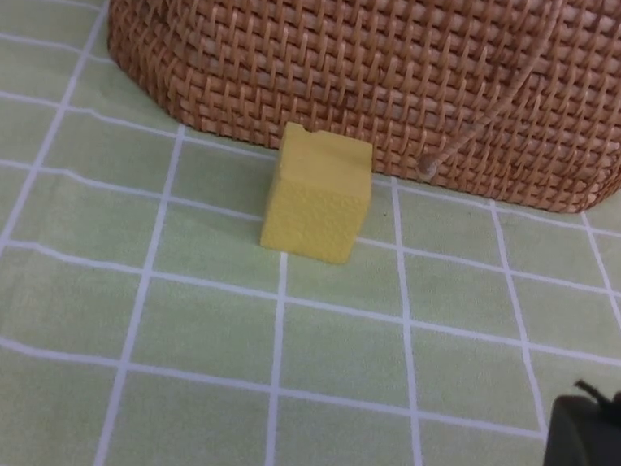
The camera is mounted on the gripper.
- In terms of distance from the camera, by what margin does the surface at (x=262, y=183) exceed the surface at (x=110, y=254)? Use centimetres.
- 5.2 cm
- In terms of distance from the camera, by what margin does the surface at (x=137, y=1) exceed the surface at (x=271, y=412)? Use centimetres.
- 8.6 cm
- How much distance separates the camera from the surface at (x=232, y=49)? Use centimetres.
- 28.6 cm
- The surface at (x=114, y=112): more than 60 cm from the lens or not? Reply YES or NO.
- NO
